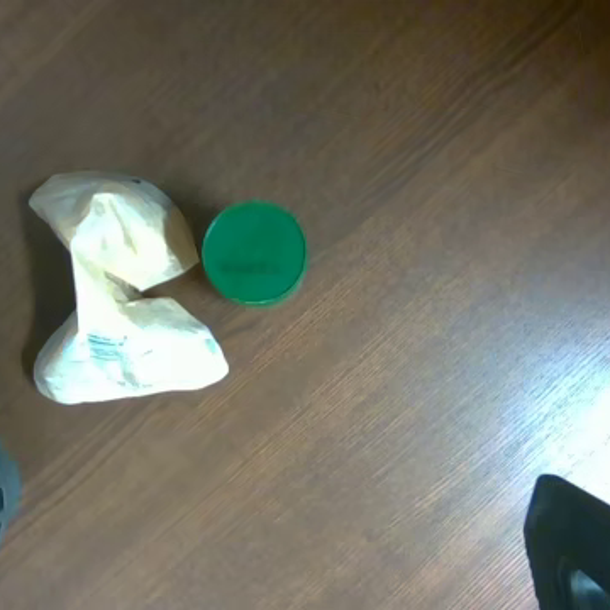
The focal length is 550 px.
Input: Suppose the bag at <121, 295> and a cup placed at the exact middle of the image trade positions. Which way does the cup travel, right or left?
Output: Left.
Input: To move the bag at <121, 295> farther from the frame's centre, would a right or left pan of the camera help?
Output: Right.
